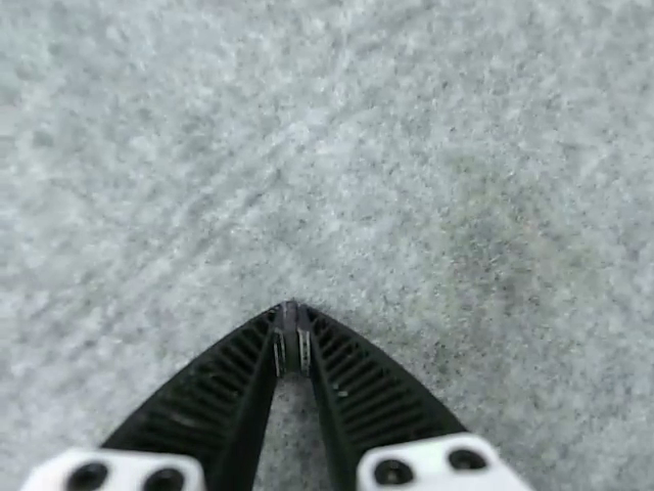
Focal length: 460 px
So how far is the surface at <204, 17> from the surface at <29, 226>? (Unit: metres) Answer: About 0.080 m
Could you estimate how far the surface at <271, 221> is from the camera? (Unit: metres) Answer: About 0.139 m
How far is the surface at <185, 20> to the surface at <336, 364>? (Unit: metres) Answer: About 0.107 m
Let me know the depth of the surface at <103, 445>. (Unit: metres) Answer: About 0.082 m
I'd like to know which is nearer the camera: the surface at <147, 174> or the surface at <336, 364>. Answer: The surface at <336, 364>
At what distance from the camera does the surface at <185, 20> appear? (Unit: metres) Answer: About 0.137 m
